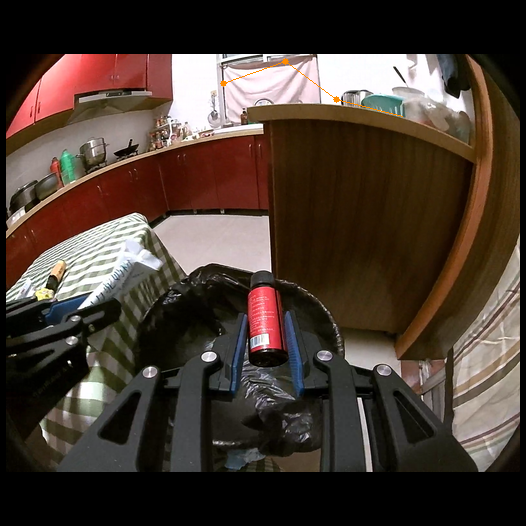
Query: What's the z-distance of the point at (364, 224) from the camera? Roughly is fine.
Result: 44 cm.
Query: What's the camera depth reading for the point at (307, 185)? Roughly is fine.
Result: 43 cm.
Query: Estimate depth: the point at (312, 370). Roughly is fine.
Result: 7 cm.
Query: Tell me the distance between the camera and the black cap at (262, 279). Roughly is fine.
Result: 14 cm.
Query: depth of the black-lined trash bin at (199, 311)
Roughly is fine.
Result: 26 cm.
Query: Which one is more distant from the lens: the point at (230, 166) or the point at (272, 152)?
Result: The point at (230, 166).
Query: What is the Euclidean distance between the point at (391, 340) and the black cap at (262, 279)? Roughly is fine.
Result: 83 cm.
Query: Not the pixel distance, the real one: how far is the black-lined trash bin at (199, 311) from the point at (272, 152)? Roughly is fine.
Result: 37 cm.
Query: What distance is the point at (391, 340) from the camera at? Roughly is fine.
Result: 69 cm.
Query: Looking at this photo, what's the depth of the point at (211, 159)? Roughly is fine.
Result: 145 cm.
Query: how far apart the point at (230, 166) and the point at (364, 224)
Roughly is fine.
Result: 138 cm.
